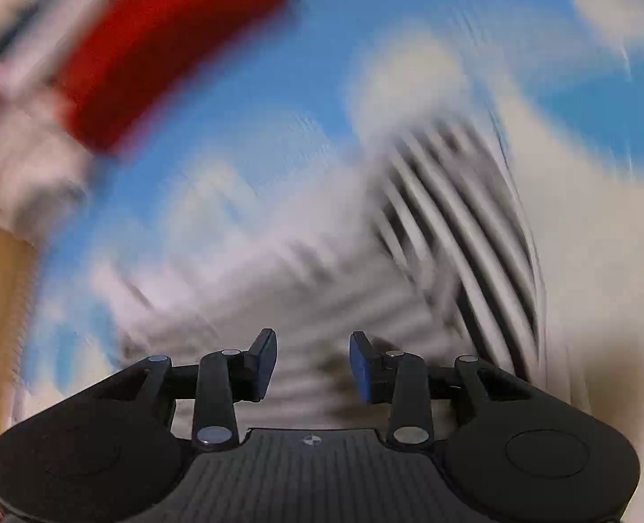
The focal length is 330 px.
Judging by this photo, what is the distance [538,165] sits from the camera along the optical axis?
0.19 meters

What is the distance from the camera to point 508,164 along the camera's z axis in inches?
7.98

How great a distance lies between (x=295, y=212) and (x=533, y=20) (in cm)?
33.2

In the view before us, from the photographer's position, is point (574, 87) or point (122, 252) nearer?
point (574, 87)

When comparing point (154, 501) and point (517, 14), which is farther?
point (517, 14)

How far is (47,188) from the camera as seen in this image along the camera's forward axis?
631mm

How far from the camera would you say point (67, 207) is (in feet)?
2.33

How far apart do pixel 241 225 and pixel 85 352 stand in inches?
13.73

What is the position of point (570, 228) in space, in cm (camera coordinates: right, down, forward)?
(15.6, -2.1, 16.6)

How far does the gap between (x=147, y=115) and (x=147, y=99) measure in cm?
4.1

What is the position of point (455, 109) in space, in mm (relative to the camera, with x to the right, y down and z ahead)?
(110, -124, 238)

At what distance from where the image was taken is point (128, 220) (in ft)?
1.55

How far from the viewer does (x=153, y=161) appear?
513 mm

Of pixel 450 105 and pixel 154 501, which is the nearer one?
pixel 154 501

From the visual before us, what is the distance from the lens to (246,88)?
0.44 metres

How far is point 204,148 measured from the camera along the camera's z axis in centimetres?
43.1

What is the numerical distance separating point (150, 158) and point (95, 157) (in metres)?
0.34

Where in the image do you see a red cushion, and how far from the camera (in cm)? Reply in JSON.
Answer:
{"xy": [155, 50], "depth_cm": 48.9}
